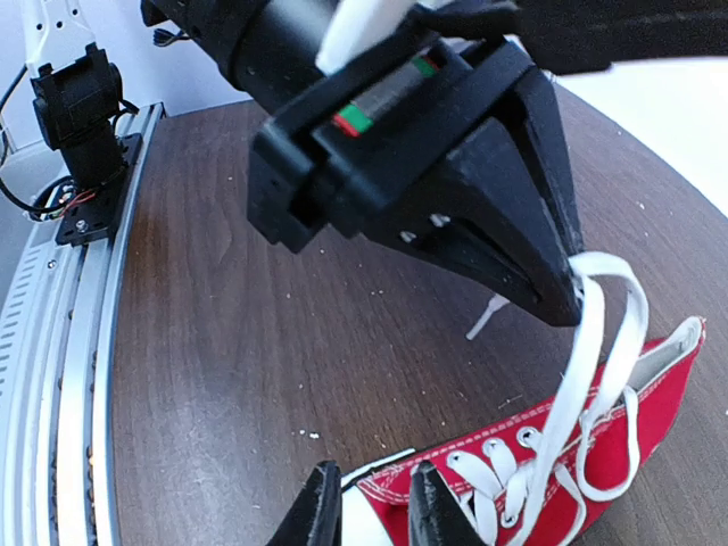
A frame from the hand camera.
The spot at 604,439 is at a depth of 15 centimeters.
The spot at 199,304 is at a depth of 26 centimeters.
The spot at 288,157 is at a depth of 7 centimeters.
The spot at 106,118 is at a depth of 29 centimeters.
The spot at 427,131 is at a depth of 7 centimeters.
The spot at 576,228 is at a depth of 10 centimeters.
